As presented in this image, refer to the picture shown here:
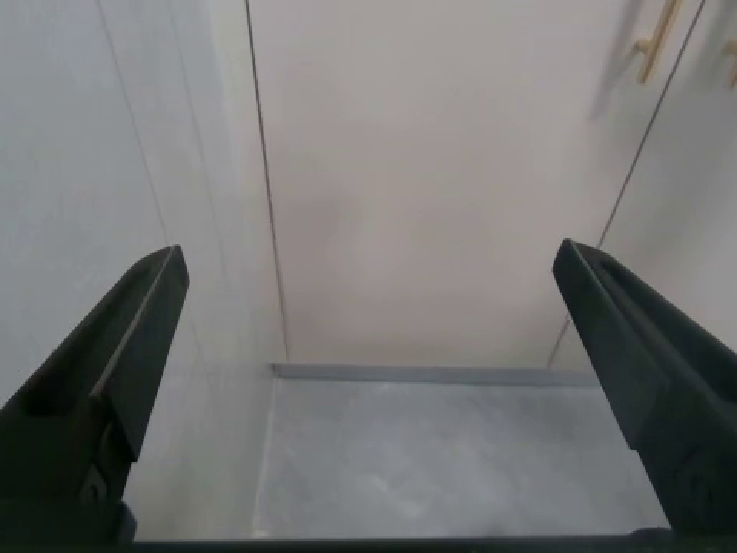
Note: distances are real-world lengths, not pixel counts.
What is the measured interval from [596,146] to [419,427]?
19.25 inches

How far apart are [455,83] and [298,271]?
0.304 m

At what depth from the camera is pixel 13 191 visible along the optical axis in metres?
0.181

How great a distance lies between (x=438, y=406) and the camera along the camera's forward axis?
83.2 centimetres

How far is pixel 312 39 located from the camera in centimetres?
47.4

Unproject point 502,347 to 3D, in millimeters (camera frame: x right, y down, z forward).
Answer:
(203, 108, 766)

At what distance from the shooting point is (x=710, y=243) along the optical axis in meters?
0.643

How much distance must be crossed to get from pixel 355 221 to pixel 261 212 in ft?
0.376

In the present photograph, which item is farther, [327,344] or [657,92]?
[327,344]

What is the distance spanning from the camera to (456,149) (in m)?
0.552

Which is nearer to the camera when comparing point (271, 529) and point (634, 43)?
point (634, 43)

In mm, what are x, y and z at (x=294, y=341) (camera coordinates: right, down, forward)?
(-115, 100, 757)

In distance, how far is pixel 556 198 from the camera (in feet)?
1.955

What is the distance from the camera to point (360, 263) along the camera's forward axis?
658mm

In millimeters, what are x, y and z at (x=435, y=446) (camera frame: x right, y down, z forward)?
(104, 266, 784)

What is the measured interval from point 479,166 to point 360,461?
1.538ft

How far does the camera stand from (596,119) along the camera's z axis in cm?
53.2

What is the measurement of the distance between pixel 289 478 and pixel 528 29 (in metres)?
0.644

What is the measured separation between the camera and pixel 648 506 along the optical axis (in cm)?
73.2

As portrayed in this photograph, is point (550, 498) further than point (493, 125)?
Yes

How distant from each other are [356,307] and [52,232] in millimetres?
524
